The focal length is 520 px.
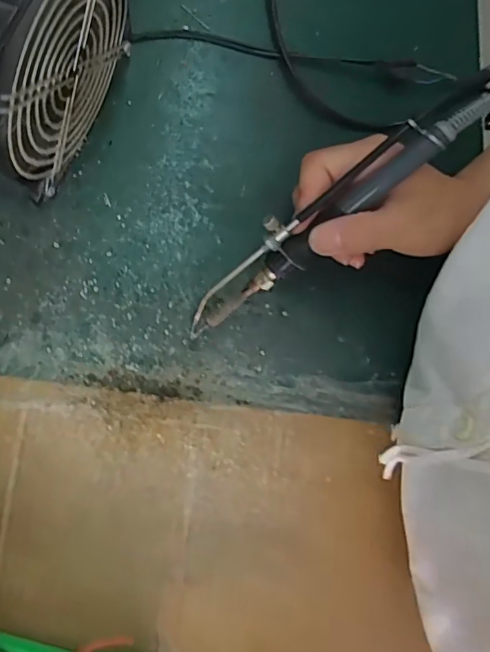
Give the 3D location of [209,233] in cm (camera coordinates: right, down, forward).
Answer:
(-2.6, -6.5, 35.4)

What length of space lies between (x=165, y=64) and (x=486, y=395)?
0.286m

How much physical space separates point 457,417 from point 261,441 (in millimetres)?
114

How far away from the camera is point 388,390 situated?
0.361m

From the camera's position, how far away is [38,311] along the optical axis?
1.097ft

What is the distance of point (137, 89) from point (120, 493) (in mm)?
272

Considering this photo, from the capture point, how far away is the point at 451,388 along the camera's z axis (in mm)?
286

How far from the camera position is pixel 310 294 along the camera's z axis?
36.0 cm

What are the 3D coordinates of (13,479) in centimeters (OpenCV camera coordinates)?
(-14.5, 9.3, 32.5)

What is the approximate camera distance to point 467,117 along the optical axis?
0.272 m

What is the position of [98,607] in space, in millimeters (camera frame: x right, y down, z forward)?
(-89, 160, 329)

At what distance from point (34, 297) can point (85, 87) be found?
0.144 meters

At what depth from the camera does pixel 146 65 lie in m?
0.348

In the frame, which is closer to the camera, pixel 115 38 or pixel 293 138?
pixel 115 38

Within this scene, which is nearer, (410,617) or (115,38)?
(115,38)

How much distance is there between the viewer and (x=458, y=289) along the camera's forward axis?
287mm

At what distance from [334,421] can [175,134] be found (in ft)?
0.711

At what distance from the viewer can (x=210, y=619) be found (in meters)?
0.335

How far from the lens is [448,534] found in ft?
0.927

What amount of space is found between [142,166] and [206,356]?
14.0 centimetres
